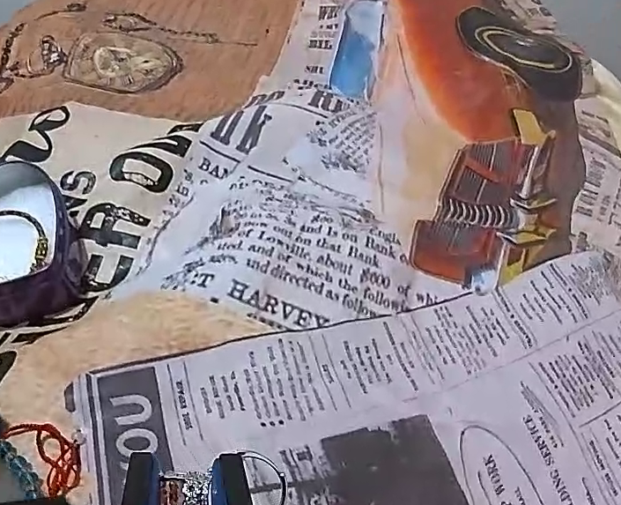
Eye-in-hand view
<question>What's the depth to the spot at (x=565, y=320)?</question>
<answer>279 mm</answer>
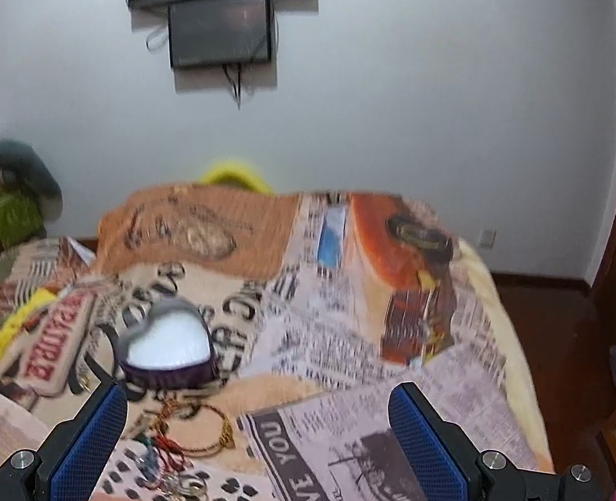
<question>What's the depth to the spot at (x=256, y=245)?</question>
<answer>687 mm</answer>
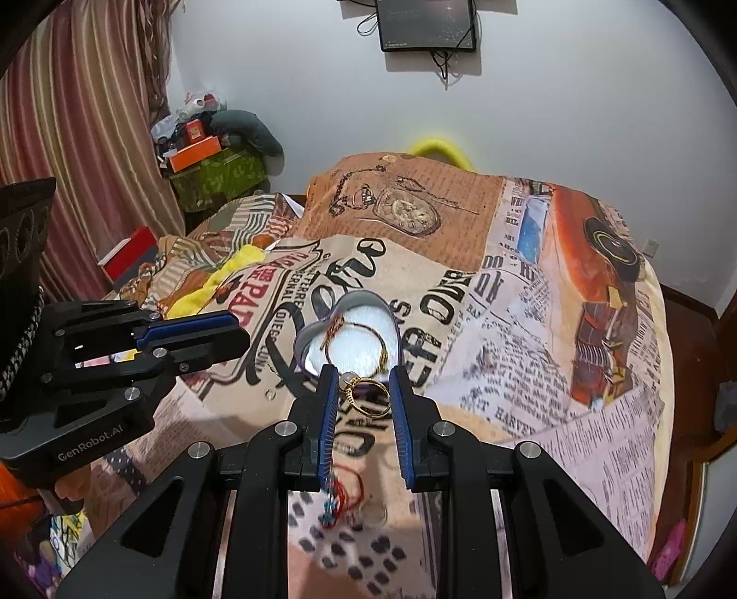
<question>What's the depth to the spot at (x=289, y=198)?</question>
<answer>914 mm</answer>
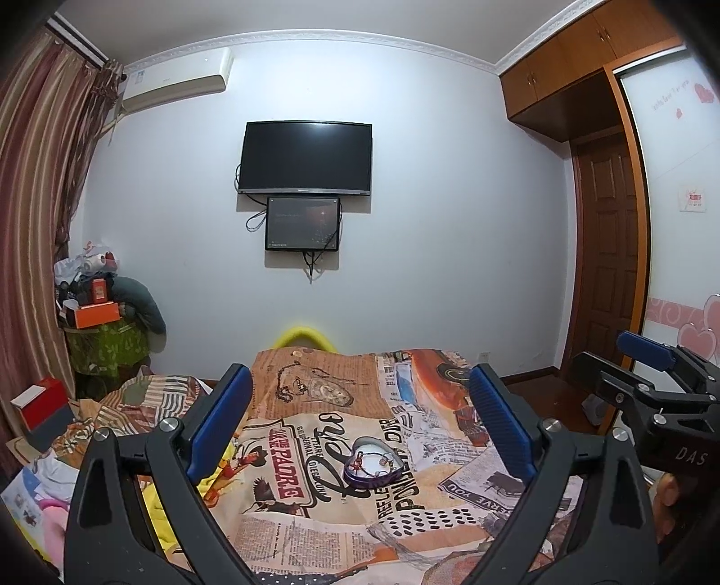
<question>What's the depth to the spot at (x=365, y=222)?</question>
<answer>1557 mm</answer>
